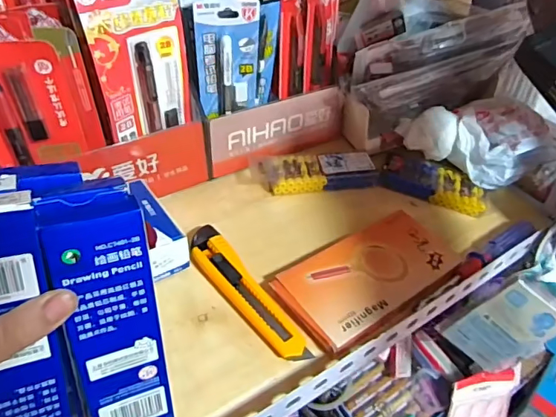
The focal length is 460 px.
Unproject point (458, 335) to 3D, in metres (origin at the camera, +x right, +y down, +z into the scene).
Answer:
(0.221, 0.155, 0.562)

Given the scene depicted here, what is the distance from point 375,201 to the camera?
521mm

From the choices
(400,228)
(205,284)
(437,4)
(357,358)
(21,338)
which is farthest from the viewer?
(437,4)

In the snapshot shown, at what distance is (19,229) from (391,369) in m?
0.635

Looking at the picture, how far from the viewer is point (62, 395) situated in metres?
0.269

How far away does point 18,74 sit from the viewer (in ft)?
1.195

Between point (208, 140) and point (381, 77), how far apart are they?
0.694 ft

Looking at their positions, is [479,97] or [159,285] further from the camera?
[479,97]

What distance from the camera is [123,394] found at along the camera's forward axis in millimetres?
286

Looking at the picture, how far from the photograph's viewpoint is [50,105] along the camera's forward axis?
0.391 metres

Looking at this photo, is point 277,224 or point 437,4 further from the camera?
point 437,4

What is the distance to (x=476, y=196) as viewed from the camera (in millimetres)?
519

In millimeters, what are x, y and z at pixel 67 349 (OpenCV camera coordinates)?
(-113, 76, 255)

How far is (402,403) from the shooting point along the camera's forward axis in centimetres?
72.9

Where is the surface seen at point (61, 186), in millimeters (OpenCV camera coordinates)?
(-109, -11, 238)

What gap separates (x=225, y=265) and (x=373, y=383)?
43.2 cm

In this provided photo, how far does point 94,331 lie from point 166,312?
14.7 cm

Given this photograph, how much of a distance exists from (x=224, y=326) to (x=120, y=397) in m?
0.118

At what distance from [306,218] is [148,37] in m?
0.230

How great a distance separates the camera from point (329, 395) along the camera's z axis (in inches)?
27.52

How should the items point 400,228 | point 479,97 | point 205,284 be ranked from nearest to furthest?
point 205,284 → point 400,228 → point 479,97

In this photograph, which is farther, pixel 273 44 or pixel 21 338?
pixel 273 44

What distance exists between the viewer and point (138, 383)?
28.9 centimetres
